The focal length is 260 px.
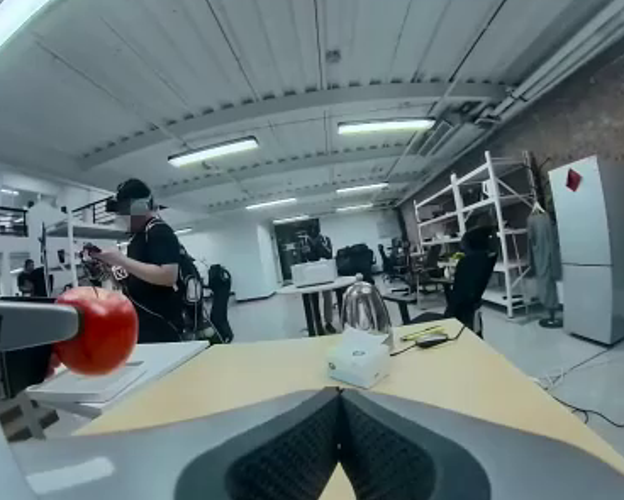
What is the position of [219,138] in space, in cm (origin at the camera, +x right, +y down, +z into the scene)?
(-127.7, -152.4, 333.5)

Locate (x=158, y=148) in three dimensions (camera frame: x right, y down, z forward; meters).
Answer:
(-2.133, -1.404, 3.235)

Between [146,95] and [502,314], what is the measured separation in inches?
181.71

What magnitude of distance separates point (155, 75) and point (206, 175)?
2722 mm

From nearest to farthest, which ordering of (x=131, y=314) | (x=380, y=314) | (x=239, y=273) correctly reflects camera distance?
(x=131, y=314) < (x=380, y=314) < (x=239, y=273)

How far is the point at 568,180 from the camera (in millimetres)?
1459

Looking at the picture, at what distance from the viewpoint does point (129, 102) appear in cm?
219.1

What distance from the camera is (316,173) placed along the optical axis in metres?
4.867

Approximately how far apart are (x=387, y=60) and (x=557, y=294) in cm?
283.8

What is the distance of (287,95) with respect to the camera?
263.1 cm

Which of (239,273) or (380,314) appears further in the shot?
(239,273)

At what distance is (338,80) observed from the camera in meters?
2.459

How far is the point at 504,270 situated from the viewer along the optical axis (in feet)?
8.113

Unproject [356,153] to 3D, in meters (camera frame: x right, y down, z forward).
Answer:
(0.773, -1.730, 4.390)

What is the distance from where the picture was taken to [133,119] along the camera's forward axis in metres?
2.481

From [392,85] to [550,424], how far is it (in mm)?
3153

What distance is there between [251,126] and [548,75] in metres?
3.402

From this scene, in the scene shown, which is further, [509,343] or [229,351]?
[509,343]

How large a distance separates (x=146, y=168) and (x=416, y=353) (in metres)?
4.593

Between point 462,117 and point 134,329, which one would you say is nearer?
point 134,329

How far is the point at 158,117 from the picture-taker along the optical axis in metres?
2.596

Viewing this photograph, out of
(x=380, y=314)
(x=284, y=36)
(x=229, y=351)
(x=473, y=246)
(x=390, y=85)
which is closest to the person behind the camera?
(x=380, y=314)

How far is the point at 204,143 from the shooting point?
11.007 ft
